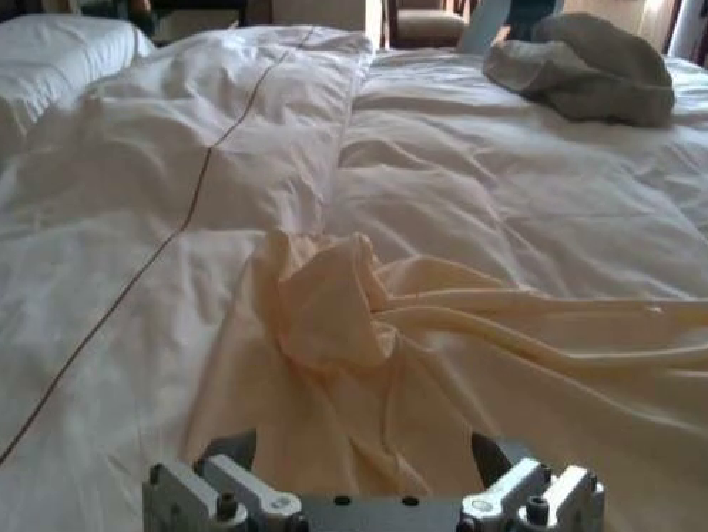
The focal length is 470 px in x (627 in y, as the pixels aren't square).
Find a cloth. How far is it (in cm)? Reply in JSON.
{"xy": [584, 67], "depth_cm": 109.6}
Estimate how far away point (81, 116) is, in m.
0.764
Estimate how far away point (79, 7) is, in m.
1.784
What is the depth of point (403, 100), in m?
1.075
